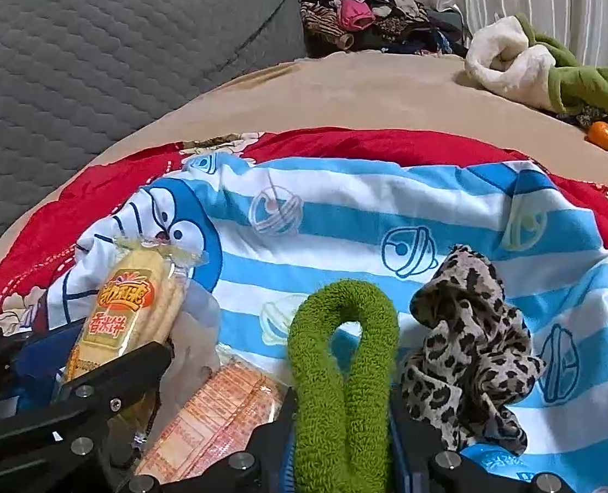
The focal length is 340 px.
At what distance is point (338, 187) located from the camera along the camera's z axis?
20.2 cm

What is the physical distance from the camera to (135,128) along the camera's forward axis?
27.92 inches

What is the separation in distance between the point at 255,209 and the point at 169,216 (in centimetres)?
6.6

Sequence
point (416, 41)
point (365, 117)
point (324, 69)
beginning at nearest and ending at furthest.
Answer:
point (365, 117), point (324, 69), point (416, 41)

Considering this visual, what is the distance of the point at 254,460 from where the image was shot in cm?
7.1

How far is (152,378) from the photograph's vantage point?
11.8cm

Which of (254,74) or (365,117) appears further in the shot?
(254,74)

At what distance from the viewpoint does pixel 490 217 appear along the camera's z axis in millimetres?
172

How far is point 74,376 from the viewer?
110mm

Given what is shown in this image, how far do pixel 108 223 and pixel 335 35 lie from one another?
4.817 feet

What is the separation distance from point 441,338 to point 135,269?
0.140 m

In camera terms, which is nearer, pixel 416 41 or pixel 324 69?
pixel 324 69

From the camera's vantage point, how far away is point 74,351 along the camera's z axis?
12.0cm

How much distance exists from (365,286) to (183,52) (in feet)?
3.151

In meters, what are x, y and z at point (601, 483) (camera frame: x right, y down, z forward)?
(0.110, 0.083, 0.063)

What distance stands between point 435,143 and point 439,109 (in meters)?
0.311

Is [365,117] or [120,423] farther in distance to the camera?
[365,117]

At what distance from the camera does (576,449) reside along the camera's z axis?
0.085 metres

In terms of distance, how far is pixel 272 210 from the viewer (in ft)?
0.703

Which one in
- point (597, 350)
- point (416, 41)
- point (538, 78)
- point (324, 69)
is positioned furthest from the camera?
point (416, 41)

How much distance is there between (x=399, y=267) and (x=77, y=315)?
0.650 feet

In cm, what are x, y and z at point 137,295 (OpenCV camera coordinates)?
(-7.6, 1.9, 13.8)

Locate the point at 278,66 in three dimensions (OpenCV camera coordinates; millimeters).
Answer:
(-96, -576, 962)
